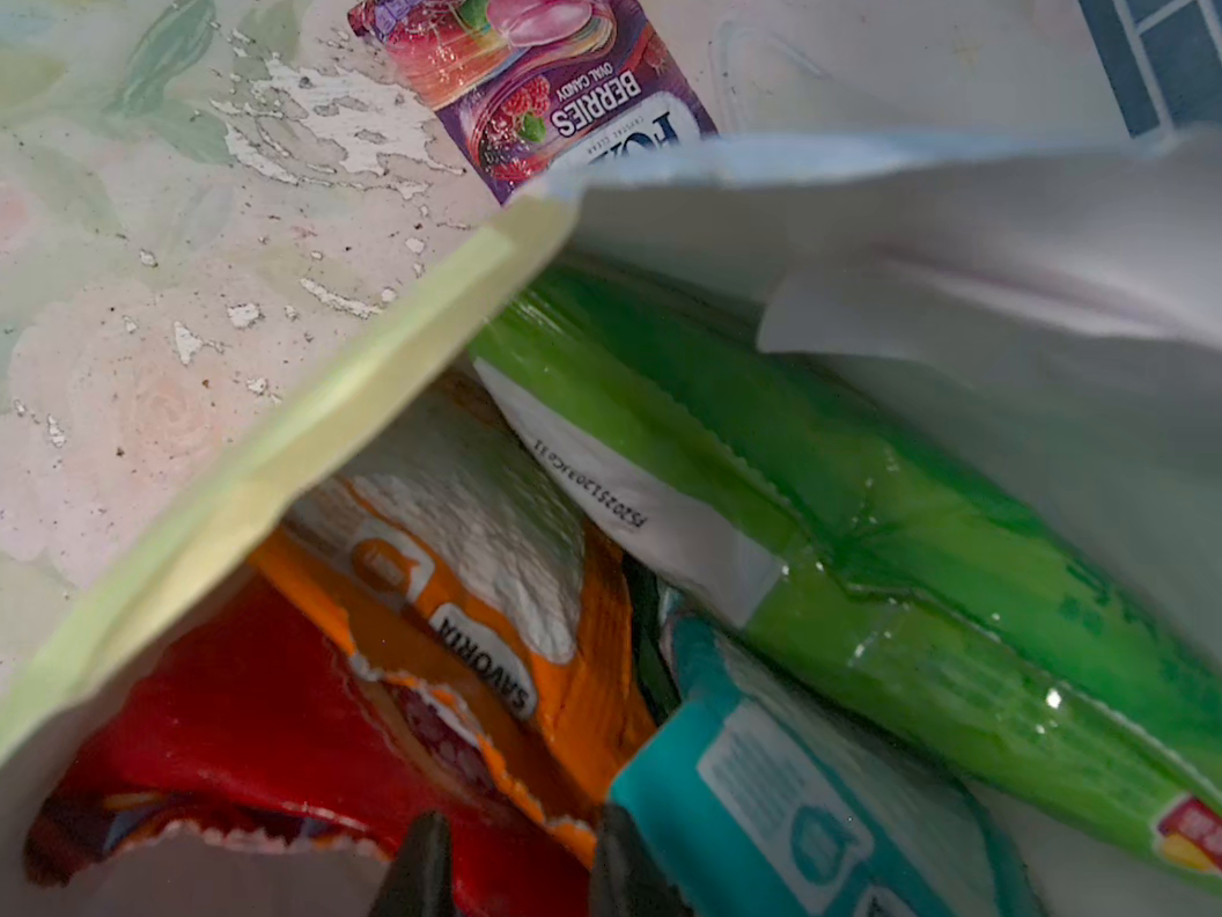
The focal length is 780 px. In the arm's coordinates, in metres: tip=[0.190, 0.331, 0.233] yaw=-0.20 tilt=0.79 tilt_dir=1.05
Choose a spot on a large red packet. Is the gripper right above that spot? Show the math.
Large red packet: at (517, 35)
Going straight down, the gripper lands at: (325, 694)
Offset right in the picture ≈ 0.072 m
Offset up in the picture ≈ 0.287 m
Picture right, in the arm's axes = (cos(yaw), sin(yaw)) = (cos(-0.20), sin(-0.20)) = (0.980, -0.199)
Picture up, in the arm's axes = (-sin(yaw), cos(yaw)) = (0.199, 0.980)
Move = offset right × picture right + offset up × picture up = 0.072 × (0.980, -0.199) + 0.287 × (0.199, 0.980) = (0.128, 0.267) m
Target = tip + move = (0.190, 0.331) + (0.128, 0.267) = (0.318, 0.598) m
Length of the move = √(0.128² + 0.267²) = 0.296 m
Lined up (within 0.02 m)? 0.296 ≥ 0.02, so no
